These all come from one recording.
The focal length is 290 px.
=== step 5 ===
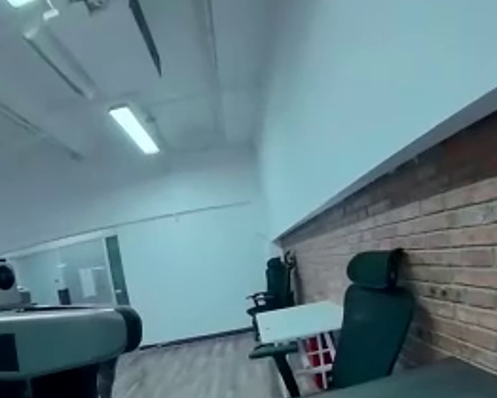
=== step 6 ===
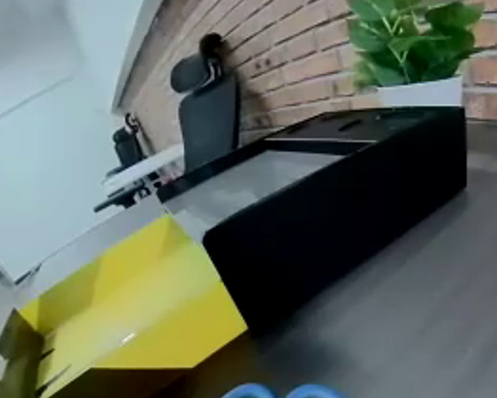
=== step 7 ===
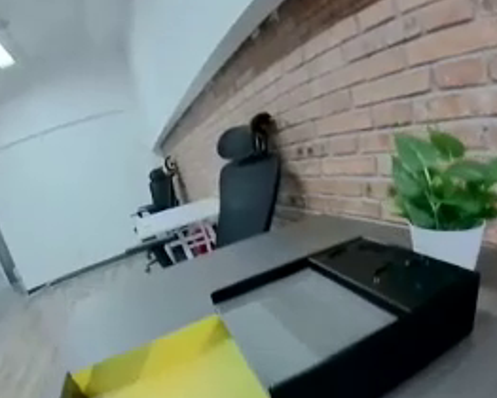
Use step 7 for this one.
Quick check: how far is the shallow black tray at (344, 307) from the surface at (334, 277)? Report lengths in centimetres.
6 centimetres

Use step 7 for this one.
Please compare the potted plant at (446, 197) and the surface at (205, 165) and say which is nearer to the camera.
the potted plant at (446, 197)

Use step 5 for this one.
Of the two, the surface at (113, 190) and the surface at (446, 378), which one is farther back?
the surface at (113, 190)

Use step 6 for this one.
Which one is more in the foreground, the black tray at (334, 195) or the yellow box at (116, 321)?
the black tray

